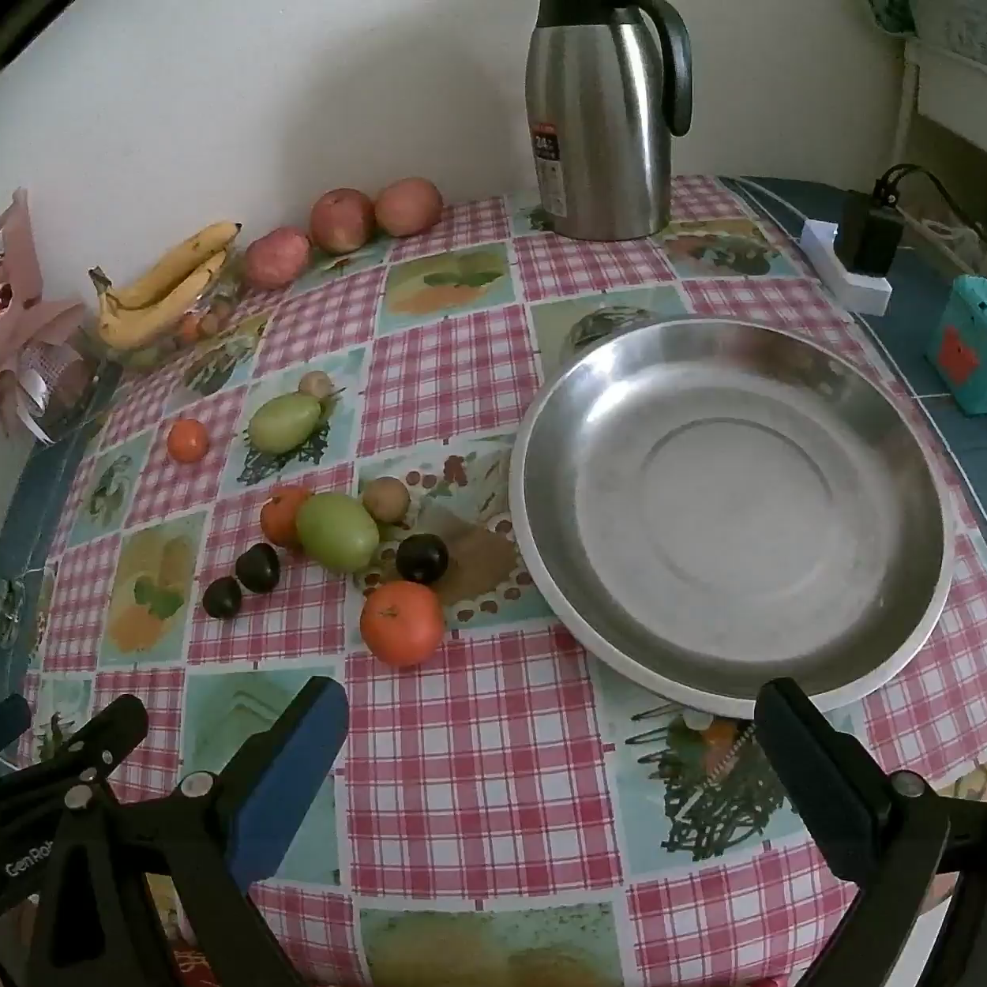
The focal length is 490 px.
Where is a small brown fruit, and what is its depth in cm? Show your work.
Pixel: (385, 500)
Edges: (386, 477), (386, 525)
Span in pixels = 525 - 477 = 48 px
Physical span ~ 2.6 cm
Distance from the camera = focal length * physical span / span in pixels = 490 * 2.6 / 48 = 26.5 cm
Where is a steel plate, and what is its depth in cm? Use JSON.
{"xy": [733, 506], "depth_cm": 24.1}
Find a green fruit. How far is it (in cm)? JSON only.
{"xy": [338, 531], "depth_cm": 22.5}
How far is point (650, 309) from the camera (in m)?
0.319
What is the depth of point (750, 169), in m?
0.428
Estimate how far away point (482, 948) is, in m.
0.150
